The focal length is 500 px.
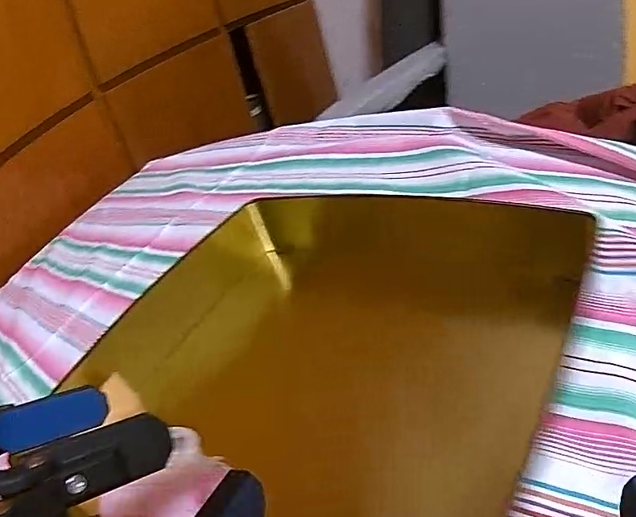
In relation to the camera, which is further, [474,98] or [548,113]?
[474,98]

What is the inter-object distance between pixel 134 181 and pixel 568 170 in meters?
0.665

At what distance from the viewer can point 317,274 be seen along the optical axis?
36.8 centimetres

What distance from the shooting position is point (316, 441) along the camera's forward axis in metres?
0.244

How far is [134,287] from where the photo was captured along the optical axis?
0.469 metres

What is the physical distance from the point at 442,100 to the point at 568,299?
0.844 m

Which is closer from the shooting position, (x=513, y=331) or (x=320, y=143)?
(x=513, y=331)

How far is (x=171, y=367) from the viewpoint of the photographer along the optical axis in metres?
0.340

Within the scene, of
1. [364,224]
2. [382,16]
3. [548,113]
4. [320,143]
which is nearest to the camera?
[364,224]

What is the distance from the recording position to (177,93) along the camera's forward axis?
1042mm

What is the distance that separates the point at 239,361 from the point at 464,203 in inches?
6.85

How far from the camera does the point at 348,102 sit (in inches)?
30.96

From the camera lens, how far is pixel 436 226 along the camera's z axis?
31.3cm

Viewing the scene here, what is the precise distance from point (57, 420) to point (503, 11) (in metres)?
0.985

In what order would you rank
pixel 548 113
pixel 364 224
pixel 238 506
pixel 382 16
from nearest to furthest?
pixel 238 506 → pixel 364 224 → pixel 548 113 → pixel 382 16

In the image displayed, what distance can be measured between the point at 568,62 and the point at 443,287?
74.6 cm

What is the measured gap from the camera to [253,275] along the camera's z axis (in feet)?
1.308

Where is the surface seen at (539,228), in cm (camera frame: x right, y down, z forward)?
(12.5, -2.0, 26.4)

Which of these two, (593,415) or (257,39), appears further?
(257,39)

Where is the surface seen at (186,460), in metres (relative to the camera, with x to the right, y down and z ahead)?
(-0.068, 0.093, 0.221)

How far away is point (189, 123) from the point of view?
1082 mm

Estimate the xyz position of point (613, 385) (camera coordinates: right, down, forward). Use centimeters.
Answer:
(14.2, 5.9, 20.3)

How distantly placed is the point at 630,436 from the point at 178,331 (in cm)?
30.2
